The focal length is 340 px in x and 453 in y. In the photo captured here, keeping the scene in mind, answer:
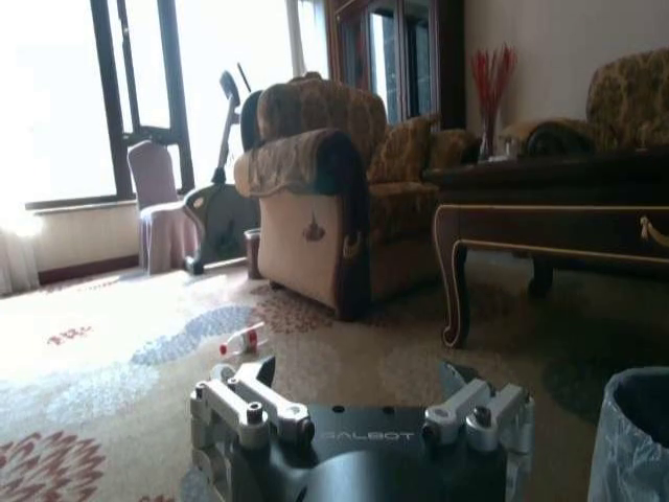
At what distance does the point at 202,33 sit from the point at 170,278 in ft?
7.032

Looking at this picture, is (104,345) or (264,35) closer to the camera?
(104,345)

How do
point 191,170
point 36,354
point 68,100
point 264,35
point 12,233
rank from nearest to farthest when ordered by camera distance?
point 36,354 → point 12,233 → point 68,100 → point 191,170 → point 264,35

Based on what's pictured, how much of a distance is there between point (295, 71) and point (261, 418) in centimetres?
441.3

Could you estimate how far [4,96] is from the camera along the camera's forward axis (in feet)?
9.088

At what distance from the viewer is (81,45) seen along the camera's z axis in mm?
3071

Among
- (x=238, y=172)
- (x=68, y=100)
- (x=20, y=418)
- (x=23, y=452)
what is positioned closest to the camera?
(x=23, y=452)

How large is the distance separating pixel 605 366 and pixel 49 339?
2401mm

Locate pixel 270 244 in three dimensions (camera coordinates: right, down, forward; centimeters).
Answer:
(-42.5, -4.8, 208.0)

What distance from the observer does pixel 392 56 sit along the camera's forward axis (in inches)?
146.20

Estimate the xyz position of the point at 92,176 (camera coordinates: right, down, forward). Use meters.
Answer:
(-2.334, -0.554, 3.185)

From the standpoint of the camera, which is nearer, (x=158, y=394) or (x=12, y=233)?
(x=158, y=394)

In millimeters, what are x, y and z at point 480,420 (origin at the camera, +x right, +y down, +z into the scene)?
(49, 44, 119)

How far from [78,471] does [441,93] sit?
3193 millimetres

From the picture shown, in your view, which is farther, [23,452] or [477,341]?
[477,341]

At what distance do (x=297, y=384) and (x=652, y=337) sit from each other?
125.8cm

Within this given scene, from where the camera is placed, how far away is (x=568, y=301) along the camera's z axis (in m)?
1.562

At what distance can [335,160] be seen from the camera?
4.818ft

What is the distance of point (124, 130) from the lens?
329.9 cm

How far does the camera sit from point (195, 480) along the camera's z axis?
77.7 cm

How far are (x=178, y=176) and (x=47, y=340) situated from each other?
213.0 centimetres

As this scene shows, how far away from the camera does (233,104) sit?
305.7 cm

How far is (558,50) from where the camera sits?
2.670 metres
